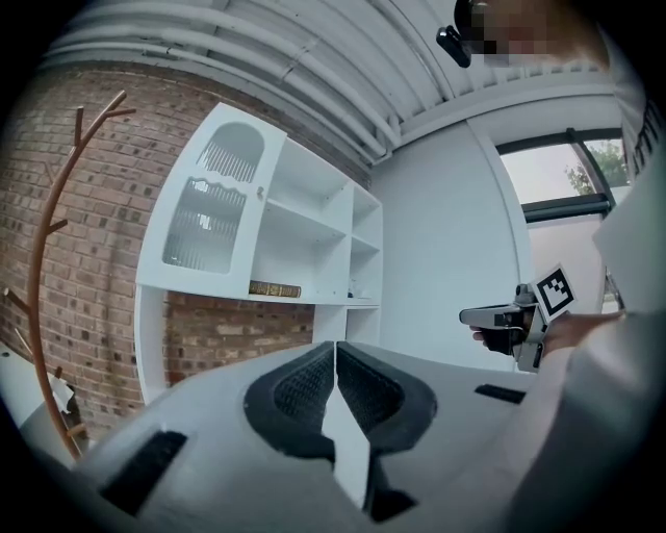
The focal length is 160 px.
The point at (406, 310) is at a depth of 1009 mm.
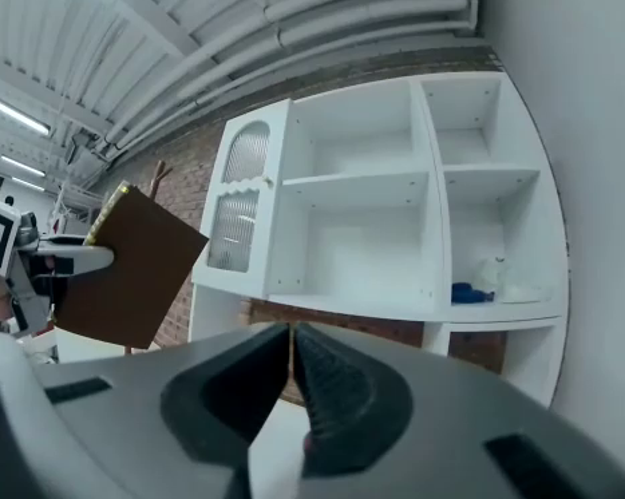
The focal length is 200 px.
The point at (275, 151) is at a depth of 554 mm.
